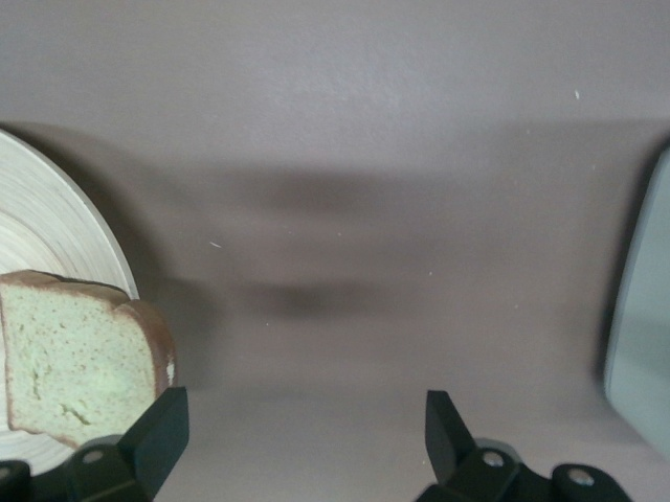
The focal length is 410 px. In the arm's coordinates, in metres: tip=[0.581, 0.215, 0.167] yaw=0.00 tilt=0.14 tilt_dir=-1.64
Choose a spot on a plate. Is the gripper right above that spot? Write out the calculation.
Plate: pixel (54, 232)
Going straight down, the gripper lands at: (324, 274)
Error right in the image ≈ -0.200 m
Error up in the image ≈ 0.040 m
Image right, in the arm's axes = (cos(yaw), sin(yaw)) = (cos(0.00), sin(0.00)) = (1.000, 0.000)
Image up, in the arm's axes = (-sin(yaw), cos(yaw)) = (0.000, 1.000)
Move = error right * image right + error up * image up = -0.200 * (1.000, 0.000) + 0.040 * (0.000, 1.000) = (-0.200, 0.040) m
New position = tip + move = (0.581, 0.215) + (-0.200, 0.040) = (0.381, 0.255) m
Distance to move = sqrt((-0.200)^2 + 0.040^2) = 0.204 m
Lined up (within 0.02 m)? 0.204 >= 0.02, so no
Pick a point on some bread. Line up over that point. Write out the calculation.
Bread: pixel (89, 350)
Going straight down, the gripper lands at: (324, 274)
Error right in the image ≈ -0.172 m
Error up in the image ≈ -0.044 m
Image right, in the arm's axes = (cos(yaw), sin(yaw)) = (cos(0.00), sin(0.00)) = (1.000, 0.000)
Image up, in the arm's axes = (-sin(yaw), cos(yaw)) = (0.000, 1.000)
Move = error right * image right + error up * image up = -0.172 * (1.000, 0.000) + (-0.044) * (0.000, 1.000) = (-0.172, -0.044) m
New position = tip + move = (0.581, 0.215) + (-0.172, -0.044) = (0.409, 0.171) m
Distance to move = sqrt((-0.172)^2 + (-0.044)^2) = 0.178 m
Lined up before moving (within 0.02 m)? 0.178 >= 0.02, so no
